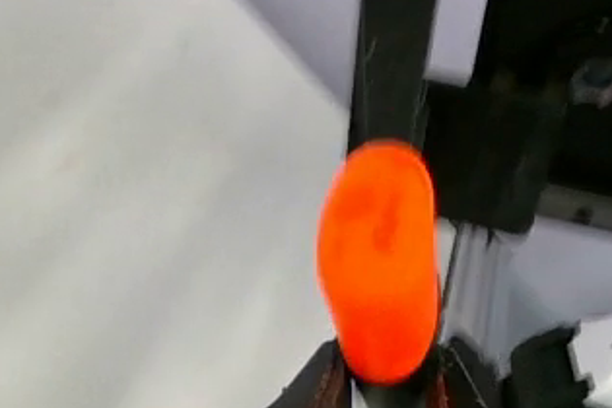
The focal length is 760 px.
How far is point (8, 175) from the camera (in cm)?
44.3
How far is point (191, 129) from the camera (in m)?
0.586
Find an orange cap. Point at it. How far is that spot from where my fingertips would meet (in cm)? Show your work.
Where the fingertips would meet: pixel (392, 361), depth ≈ 14.9 cm
Orange cap: pixel (375, 236), depth ≈ 10.3 cm
Forward = object depth - fingertip depth = 10.3 - 14.9 = -4.6 cm
Right of the fingertips ≈ 0.0 cm
Down from the fingertips ≈ -2.2 cm
Straight-line distance = sqrt(forward^2 + right^2 + down^2) = sqrt((-4.6)^2 + 0.0^2 + (-2.2)^2) = 5.1 cm
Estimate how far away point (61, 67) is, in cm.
51.0
